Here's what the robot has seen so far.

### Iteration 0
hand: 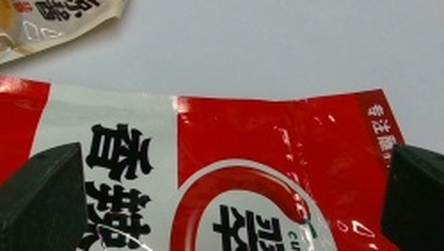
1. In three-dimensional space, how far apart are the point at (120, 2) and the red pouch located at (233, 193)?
4.9 inches
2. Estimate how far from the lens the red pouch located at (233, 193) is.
6.2 inches
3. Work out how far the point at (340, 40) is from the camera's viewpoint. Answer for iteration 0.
9.3 inches
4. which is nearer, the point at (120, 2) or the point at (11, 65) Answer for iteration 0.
the point at (11, 65)

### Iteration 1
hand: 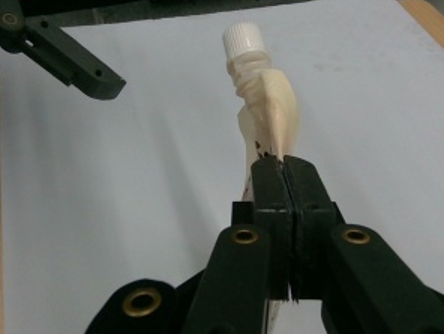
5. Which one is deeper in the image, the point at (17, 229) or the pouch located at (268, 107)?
the point at (17, 229)
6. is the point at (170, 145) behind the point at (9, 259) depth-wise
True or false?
true
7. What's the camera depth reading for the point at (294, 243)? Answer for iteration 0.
5.8 inches
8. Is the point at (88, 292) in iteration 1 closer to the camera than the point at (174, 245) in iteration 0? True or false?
false

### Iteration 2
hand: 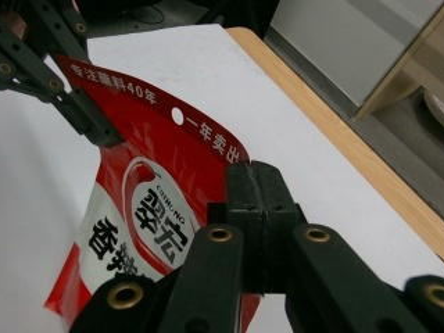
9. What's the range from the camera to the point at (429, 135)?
63.0 inches
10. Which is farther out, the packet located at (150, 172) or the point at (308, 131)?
the point at (308, 131)
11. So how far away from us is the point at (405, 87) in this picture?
62.5 inches

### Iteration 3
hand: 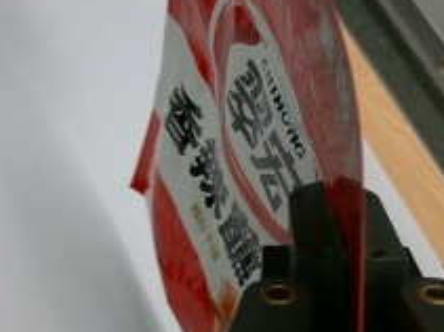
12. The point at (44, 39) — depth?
17.0 inches
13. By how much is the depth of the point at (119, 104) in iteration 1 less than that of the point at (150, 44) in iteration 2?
7.1 inches
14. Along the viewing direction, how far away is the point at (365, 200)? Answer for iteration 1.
10.7 inches
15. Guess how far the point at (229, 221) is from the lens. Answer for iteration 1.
10.1 inches
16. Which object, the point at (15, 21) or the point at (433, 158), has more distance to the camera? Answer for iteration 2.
the point at (433, 158)
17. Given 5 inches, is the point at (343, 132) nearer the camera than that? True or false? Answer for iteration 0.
false
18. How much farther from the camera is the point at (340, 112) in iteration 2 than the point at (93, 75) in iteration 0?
53.0 inches
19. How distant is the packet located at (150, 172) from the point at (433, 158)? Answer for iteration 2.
67.4 inches
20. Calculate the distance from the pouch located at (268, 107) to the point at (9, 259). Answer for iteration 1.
9.0 inches
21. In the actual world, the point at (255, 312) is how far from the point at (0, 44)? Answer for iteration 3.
16.5 inches
